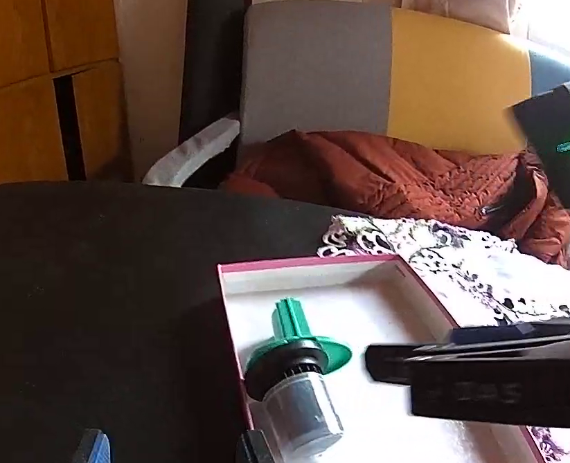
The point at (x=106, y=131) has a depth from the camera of 50.8in.
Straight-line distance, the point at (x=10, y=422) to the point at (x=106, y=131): 47.9in.
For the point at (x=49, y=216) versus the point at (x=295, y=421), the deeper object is the point at (x=49, y=216).
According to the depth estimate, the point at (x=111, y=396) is 10.7in from the camera.
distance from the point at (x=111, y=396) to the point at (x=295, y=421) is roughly 5.6in
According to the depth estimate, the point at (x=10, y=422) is 9.3in from the camera.
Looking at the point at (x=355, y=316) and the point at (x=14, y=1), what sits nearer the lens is the point at (x=355, y=316).
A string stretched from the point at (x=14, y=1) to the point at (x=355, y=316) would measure 41.6in.
